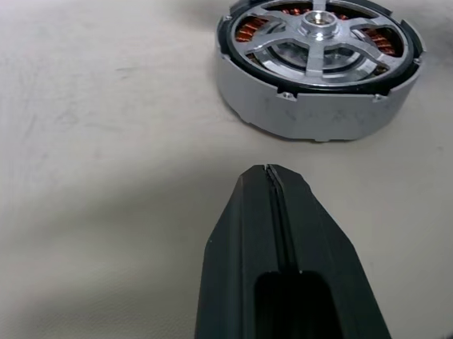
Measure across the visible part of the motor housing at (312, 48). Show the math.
Actual size ≈ 9.1 cm
Edges: (218, 48), (424, 48)
Size in pixels = 424 - 218 = 206 px
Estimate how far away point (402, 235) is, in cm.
11.0
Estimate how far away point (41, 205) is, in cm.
11.7
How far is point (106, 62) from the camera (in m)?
0.175
